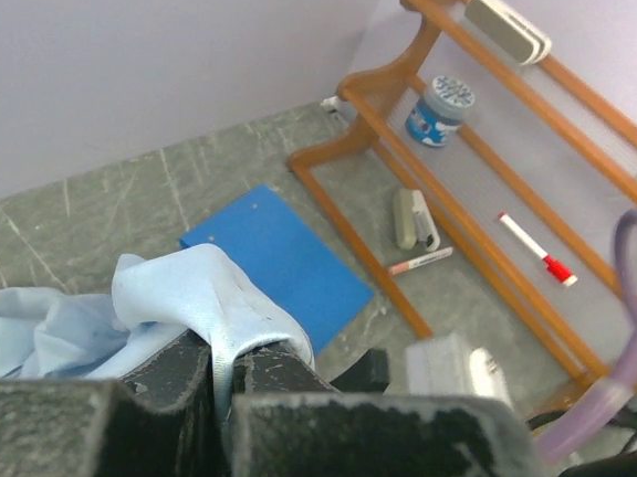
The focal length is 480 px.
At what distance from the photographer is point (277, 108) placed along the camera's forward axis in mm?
832

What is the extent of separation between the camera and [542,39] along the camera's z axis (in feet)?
1.845

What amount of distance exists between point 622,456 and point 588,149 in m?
0.358

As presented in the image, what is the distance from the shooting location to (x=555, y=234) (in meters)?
0.629

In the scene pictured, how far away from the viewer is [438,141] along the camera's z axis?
0.651m

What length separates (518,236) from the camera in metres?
0.602

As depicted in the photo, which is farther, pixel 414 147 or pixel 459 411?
pixel 414 147

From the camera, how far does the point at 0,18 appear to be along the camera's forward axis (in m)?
0.418

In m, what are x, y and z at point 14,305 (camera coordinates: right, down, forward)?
(-0.332, 0.073, 0.482)

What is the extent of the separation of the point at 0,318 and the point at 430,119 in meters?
0.554

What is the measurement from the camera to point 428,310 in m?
0.691

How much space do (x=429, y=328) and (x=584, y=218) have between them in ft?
0.758

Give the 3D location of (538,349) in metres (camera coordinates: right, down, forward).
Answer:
(0.306, 0.157, 0.710)

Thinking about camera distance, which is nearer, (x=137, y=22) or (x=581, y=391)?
(x=137, y=22)

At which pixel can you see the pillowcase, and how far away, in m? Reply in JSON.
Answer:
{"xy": [198, 293], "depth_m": 0.128}

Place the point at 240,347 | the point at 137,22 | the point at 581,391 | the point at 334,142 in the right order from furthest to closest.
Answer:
the point at 334,142 > the point at 581,391 > the point at 137,22 > the point at 240,347

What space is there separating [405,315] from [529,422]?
196 mm

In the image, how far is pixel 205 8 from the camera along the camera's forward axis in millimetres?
570
